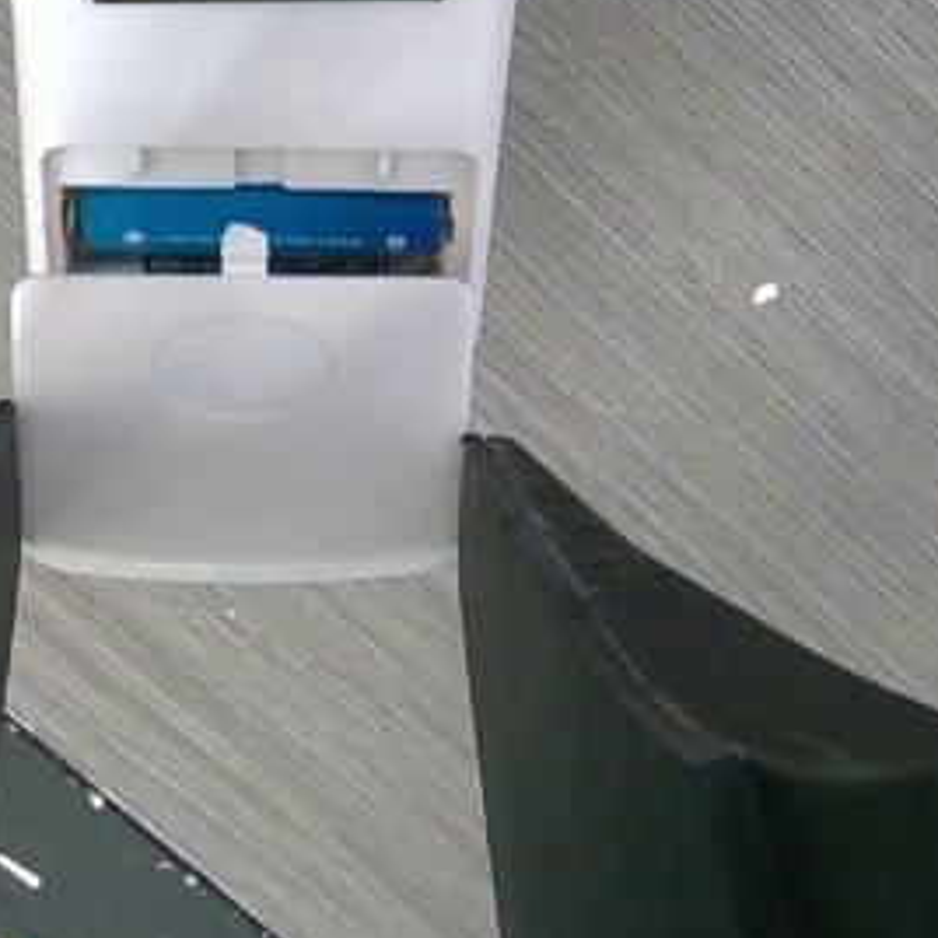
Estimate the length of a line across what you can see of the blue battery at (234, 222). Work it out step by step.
True size ≈ 3.9 cm
Endpoints: (67, 220), (449, 225)
Size in pixels = sqrt((449 - 67)^2 + (225 - 220)^2) = 382 px
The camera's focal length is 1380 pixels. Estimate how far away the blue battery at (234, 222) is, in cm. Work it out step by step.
Distance = focal length * true size / size in pixels = 1380 * 3.9 / 382 = 14.1 cm
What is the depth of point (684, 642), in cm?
8.5
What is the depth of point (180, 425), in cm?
14.6
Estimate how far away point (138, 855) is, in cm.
32.9
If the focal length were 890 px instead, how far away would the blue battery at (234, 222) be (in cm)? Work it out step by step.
Distance = focal length * true size / size in pixels = 890 * 3.9 / 382 = 9.1 cm
